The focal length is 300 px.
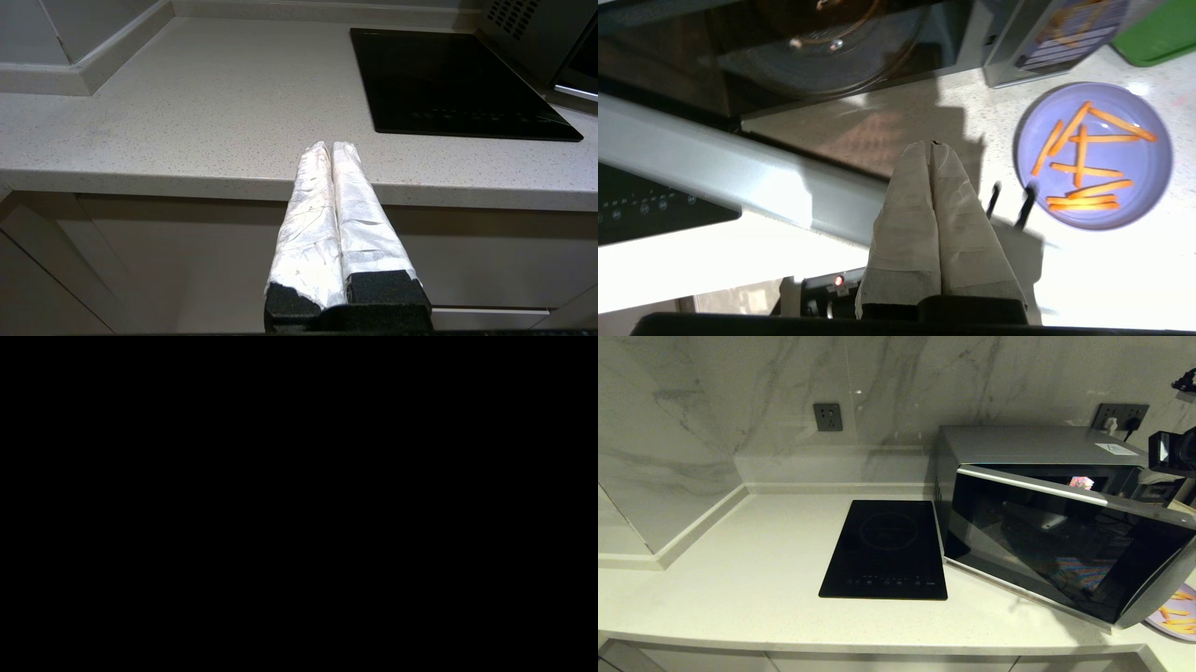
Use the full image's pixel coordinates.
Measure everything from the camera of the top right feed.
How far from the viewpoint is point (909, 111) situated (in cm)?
42.3

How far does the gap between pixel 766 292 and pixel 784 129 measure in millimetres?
239

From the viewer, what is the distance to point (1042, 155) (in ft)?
1.333

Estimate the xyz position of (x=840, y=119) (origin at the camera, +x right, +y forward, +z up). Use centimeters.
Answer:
(-8.0, 43.4, 7.1)

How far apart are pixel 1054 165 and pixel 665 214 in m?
0.570

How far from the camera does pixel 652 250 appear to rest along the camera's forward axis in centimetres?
45.6

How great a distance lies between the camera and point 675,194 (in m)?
0.448

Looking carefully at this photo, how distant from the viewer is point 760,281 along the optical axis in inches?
17.28

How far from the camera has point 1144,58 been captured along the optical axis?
40.7 centimetres

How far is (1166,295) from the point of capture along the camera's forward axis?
40.1cm

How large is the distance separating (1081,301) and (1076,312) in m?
0.018

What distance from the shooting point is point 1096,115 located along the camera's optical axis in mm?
406

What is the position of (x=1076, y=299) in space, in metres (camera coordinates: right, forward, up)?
(0.247, 0.409, -0.181)

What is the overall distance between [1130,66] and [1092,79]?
5.6 centimetres
